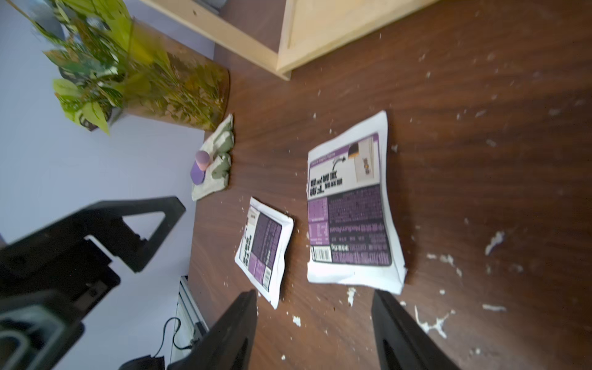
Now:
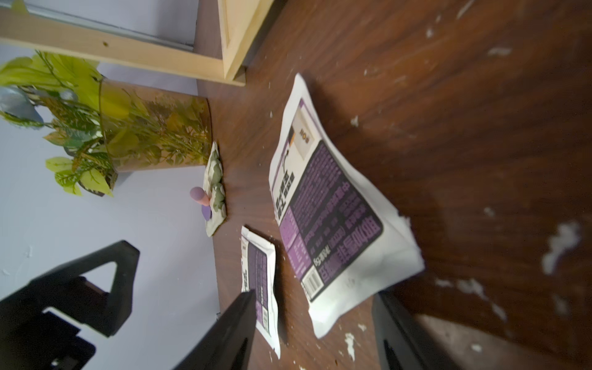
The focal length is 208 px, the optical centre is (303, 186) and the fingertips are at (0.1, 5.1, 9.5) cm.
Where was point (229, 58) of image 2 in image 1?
[288, 58]
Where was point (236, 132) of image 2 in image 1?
[265, 115]
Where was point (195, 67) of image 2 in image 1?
[250, 50]
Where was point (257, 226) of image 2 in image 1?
[270, 200]
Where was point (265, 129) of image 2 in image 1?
[304, 124]
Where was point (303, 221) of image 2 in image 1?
[335, 217]
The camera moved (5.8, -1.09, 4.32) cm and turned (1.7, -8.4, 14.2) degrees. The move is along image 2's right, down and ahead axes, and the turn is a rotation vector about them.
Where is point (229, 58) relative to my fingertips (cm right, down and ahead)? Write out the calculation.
In image 1: (288, 58)
Lens distortion: small
Corrected for the turn = (288, 58) rotated by (-1.7, 8.4, -14.2) degrees = (289, 71)
Disparity in x = 289 - 229 = 60 px
Pixels from centre = 289 - 303 = -14 px
Depth = (focal length * move right - pixels from centre * move ahead) / disparity = (208 * 5.8 - (-14) * 4.32) / 60 = (1206.4 - (-60.48)) / 60 = 1266.88 / 60 = 21.1 cm
Right of the camera ~ -7.6 cm
Down from the camera ~ -12.1 cm
From the fingertips = (right, down, depth) - fingertips = (-7.6, -12.1, 21.1) - (0.1, 5.1, 9.5) = (-7.7, -17.2, 11.6) cm
If I closed now, would that point be between the fingertips? no
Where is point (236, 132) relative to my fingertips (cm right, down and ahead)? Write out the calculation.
In image 1: (265, 115)
Lens distortion: small
Corrected for the turn = (265, 115) rotated by (-1.7, 8.4, -14.2) degrees = (281, 131)
Disparity in x = 281 - 236 = 45 px
Pixels from centre = 281 - 303 = -22 px
Depth = (focal length * move right - pixels from centre * move ahead) / disparity = (208 * 5.8 - (-22) * 4.32) / 45 = (1206.4 - (-95.04)) / 45 = 1301.44 / 45 = 28.9 cm
Right of the camera ~ -9.3 cm
Down from the camera ~ -7.1 cm
From the fingertips = (right, down, depth) - fingertips = (-9.3, -7.1, 28.9) - (0.1, 5.1, 9.5) = (-9.4, -12.2, 19.4) cm
If I closed now, would that point be between the fingertips? no
